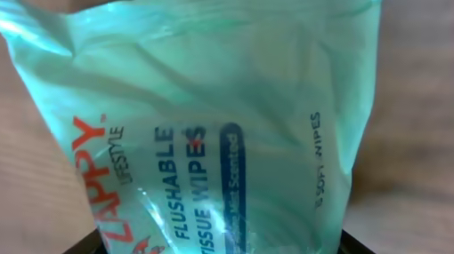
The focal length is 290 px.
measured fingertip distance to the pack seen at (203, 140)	44 mm
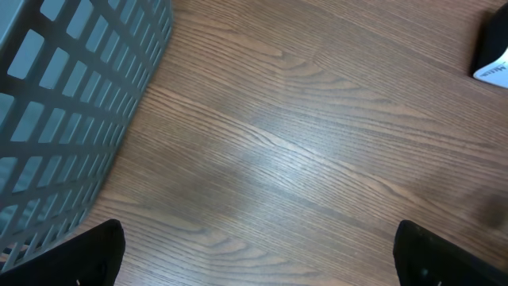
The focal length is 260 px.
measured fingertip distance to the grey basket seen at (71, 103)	181 mm
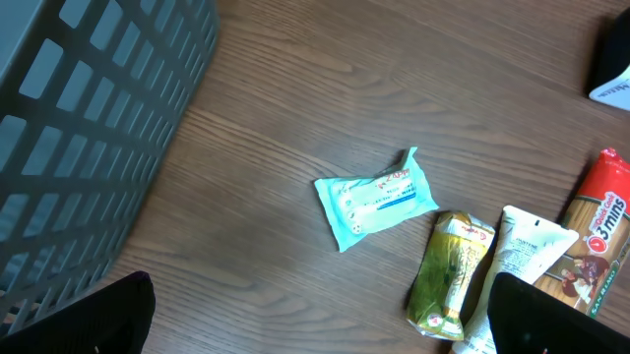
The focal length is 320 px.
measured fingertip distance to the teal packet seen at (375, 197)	263 mm
